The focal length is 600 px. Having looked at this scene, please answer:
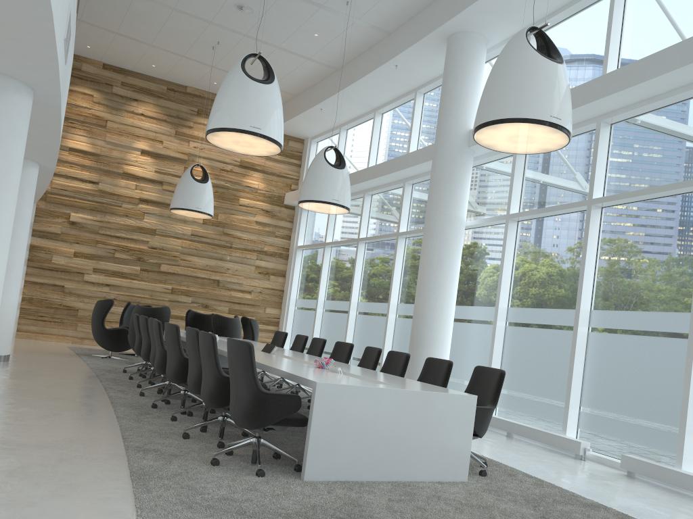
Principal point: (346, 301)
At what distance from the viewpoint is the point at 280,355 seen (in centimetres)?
754

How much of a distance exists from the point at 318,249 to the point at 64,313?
6192 millimetres

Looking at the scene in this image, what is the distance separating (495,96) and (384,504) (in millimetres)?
3549

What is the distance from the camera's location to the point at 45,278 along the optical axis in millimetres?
13787

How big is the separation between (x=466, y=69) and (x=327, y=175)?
280 cm

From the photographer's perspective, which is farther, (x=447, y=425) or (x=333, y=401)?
(x=447, y=425)

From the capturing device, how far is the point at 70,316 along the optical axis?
1402cm

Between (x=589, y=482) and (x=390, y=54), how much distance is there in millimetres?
8315

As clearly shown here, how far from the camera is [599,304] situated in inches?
295

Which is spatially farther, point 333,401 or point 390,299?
point 390,299

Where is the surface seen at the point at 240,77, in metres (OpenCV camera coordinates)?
(-1.15, -2.43, 6.52)

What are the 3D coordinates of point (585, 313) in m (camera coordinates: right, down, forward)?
(3.02, 0.16, 7.57)

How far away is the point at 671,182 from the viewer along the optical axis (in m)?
6.76

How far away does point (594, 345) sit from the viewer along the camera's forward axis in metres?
7.46

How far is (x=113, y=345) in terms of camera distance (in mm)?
11399

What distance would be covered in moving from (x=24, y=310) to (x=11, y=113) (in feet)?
30.2

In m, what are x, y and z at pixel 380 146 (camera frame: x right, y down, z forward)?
(0.76, -3.45, 13.35)

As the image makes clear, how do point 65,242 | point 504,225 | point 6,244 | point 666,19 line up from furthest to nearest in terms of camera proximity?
point 65,242, point 504,225, point 666,19, point 6,244

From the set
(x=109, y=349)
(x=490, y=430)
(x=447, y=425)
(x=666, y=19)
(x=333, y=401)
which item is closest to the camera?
(x=333, y=401)

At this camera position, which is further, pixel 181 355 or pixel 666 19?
pixel 666 19

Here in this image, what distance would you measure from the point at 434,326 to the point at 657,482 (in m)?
3.97

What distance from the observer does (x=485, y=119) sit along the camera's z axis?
208 inches

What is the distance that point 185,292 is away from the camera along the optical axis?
15.1 m
